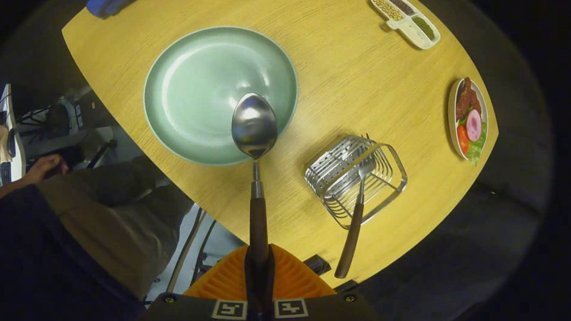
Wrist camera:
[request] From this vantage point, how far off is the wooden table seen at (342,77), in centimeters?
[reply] About 25.5 centimetres.
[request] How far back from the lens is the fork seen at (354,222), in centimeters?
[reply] About 20.3 centimetres.
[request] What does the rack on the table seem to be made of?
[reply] It seems to be made of shiny metal wire.
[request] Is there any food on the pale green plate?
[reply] No, the plate looks empty.
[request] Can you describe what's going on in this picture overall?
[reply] An orange gripper holds a dark-handled spoon above a table, with a pale green plate and a wire rack holding another utensil nearby. A dish of colourful food and a white sectioned tray sit toward the right side of the table. Someone seems to be sitting off to the left.
